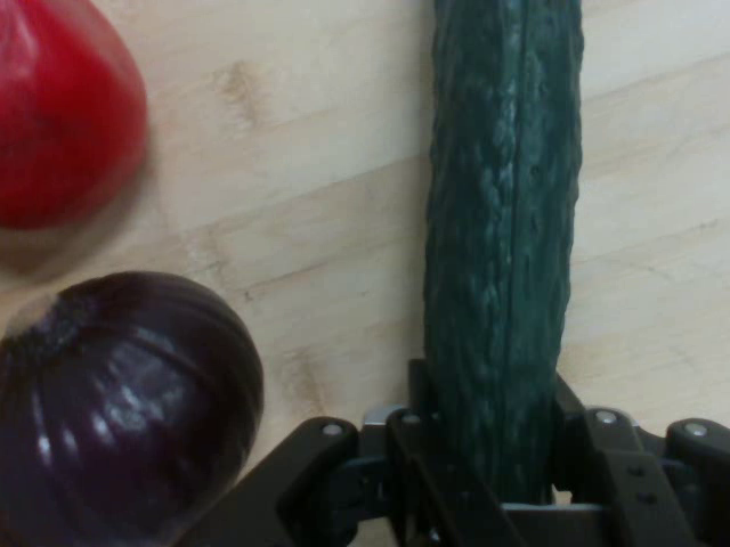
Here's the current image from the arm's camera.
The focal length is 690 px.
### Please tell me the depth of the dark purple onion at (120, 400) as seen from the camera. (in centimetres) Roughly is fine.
17 centimetres

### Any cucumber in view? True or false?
true

